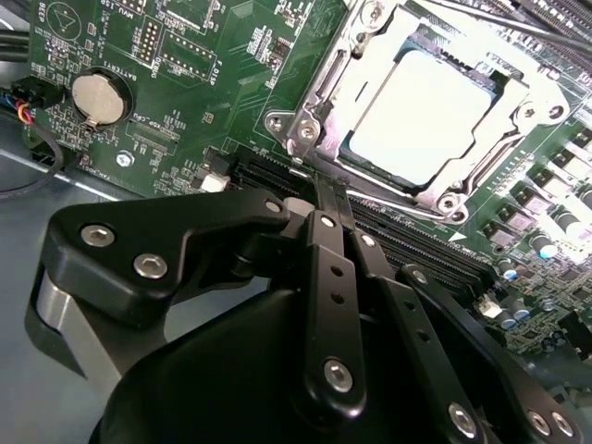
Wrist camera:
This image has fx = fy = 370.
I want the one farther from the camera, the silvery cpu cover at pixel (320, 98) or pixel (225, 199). silvery cpu cover at pixel (320, 98)
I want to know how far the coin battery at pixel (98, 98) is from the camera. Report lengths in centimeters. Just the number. 14.1
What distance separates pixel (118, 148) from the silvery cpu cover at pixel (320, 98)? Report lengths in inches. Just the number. 3.6
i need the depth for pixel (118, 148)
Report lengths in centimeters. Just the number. 16.0
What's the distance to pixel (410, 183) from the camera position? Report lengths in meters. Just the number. 0.156
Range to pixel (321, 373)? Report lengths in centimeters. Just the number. 6.2
